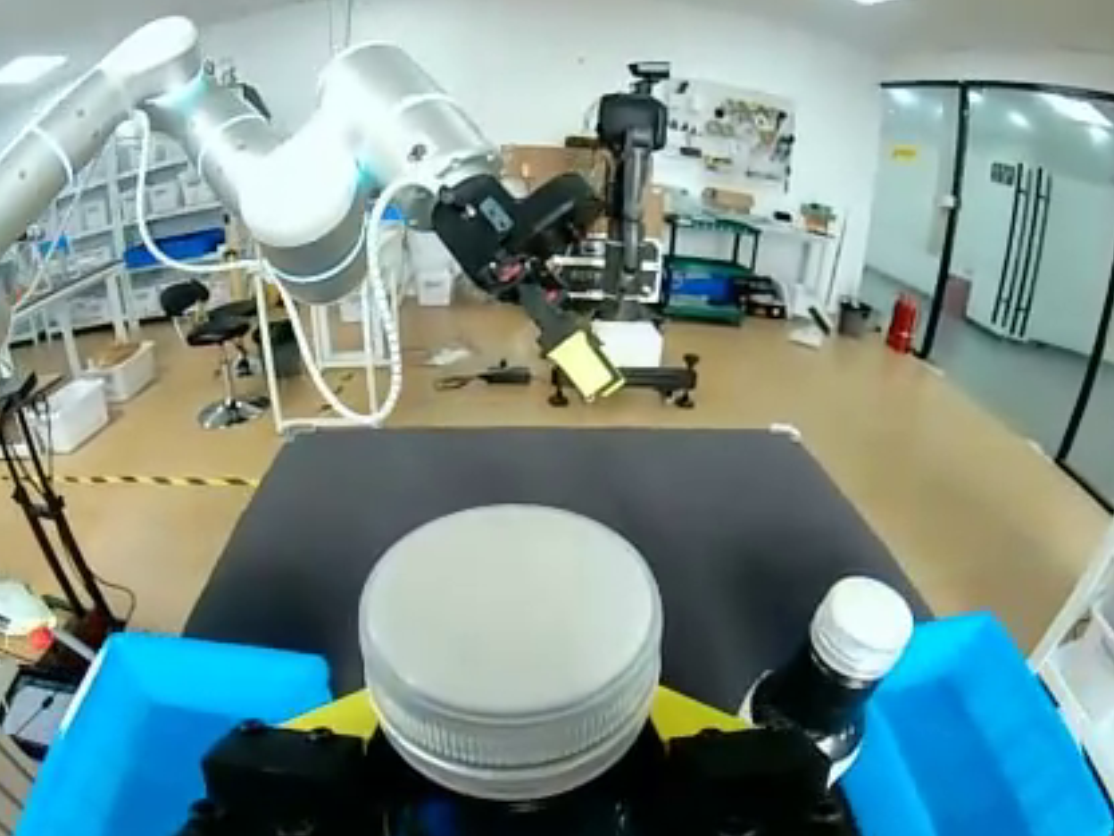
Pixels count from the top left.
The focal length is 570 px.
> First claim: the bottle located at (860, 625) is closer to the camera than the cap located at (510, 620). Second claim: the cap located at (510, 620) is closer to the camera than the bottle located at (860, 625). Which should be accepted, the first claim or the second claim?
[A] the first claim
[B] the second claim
[B]
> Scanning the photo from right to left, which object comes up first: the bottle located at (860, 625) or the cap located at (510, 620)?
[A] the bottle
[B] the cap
[A]
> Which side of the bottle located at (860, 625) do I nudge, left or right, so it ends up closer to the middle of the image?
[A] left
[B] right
[B]
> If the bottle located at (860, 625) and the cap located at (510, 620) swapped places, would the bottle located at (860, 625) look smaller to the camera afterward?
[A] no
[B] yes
[A]
